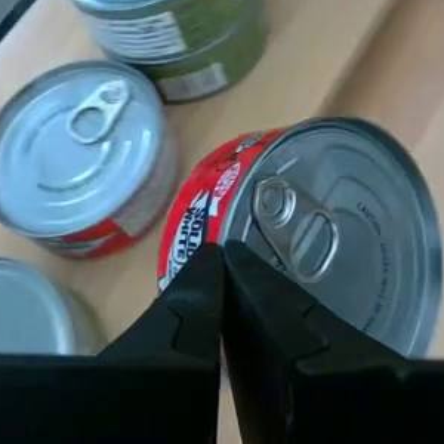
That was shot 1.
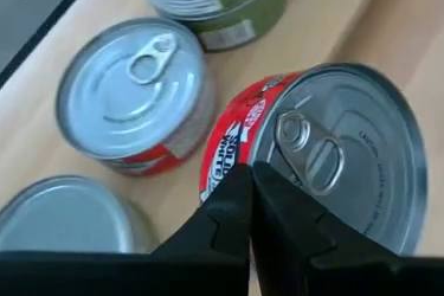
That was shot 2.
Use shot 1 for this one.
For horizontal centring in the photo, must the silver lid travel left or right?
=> Right
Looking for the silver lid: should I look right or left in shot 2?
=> Left
